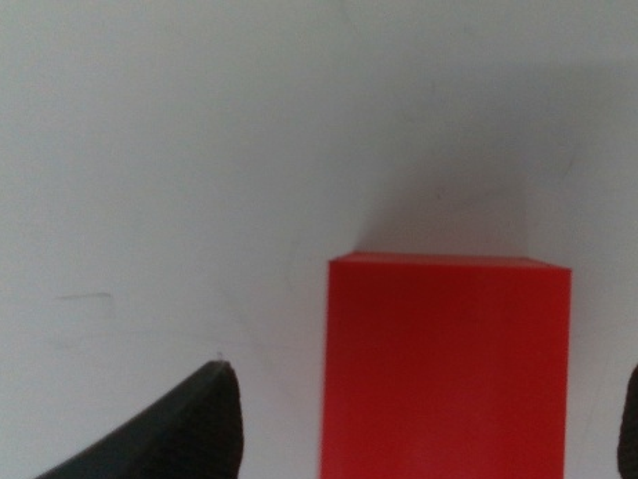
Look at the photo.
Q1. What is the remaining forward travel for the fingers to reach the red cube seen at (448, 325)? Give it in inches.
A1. 0.4 inches.

